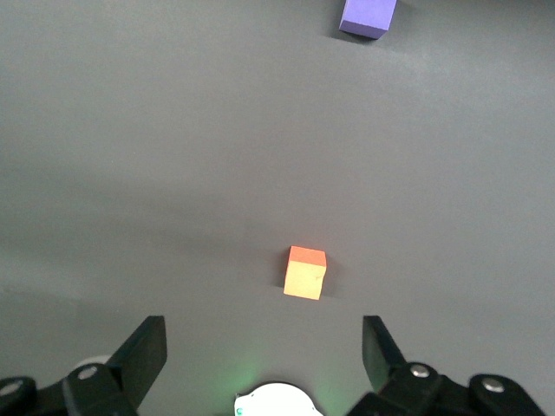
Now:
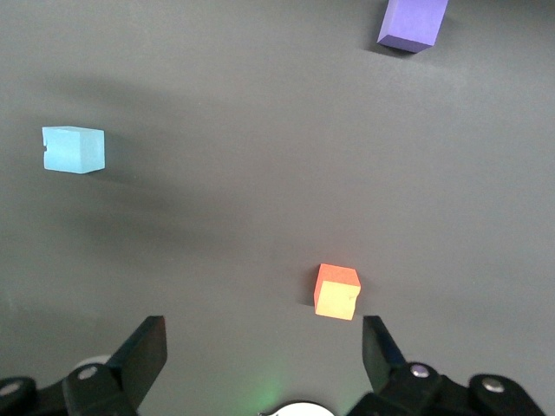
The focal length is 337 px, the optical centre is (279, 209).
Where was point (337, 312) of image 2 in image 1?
[305, 292]
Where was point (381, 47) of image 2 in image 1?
[343, 33]
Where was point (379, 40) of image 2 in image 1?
[340, 26]
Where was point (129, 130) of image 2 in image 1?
[106, 116]
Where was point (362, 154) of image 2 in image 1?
[328, 138]
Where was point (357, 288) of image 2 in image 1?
[323, 268]
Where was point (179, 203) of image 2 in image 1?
[154, 186]
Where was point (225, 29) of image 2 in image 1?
[193, 18]
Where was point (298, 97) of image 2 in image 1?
[265, 83]
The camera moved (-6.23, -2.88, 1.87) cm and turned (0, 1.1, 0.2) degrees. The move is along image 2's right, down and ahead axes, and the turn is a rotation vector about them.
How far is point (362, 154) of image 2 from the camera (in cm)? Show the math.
Match in image 1: (328, 138)
Lens distortion: small
Without the rotation = (328, 138) rotated by (0, -1.1, -0.2) degrees = (321, 138)
Shift in x = 321 − 362 = -41 px
Pixels from centre = 321 − 279 = 42 px
Depth = (focal length × move right − pixels from centre × move ahead) / shift = (337 × (-6.23) − 42 × 1.87) / (-41) = (-2099.51 − 78.54) / (-41) = -2178.05 / (-41) = 53.1 cm
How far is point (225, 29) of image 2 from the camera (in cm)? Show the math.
Match in image 1: (193, 18)
Lens distortion: small
Without the rotation = (193, 18) rotated by (0, -1.1, -0.2) degrees = (185, 17)
Shift in x = 185 − 225 = -40 px
Pixels from centre = 185 − 279 = -94 px
Depth = (focal length × move right − pixels from centre × move ahead) / shift = (337 × (-6.23) − (-94) × 1.87) / (-40) = (-2099.51 − (-175.78)) / (-40) = -1923.73 / (-40) = 48.1 cm
